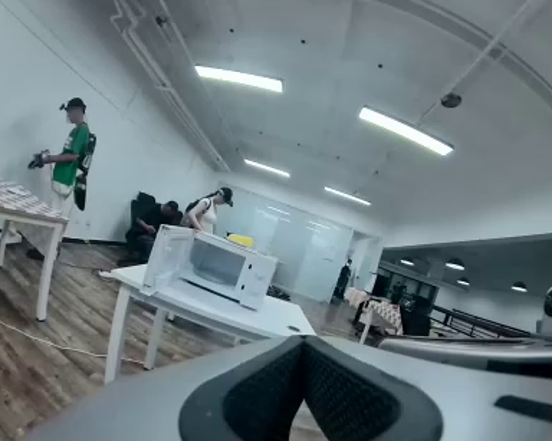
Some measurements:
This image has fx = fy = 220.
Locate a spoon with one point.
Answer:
I don't see a spoon.
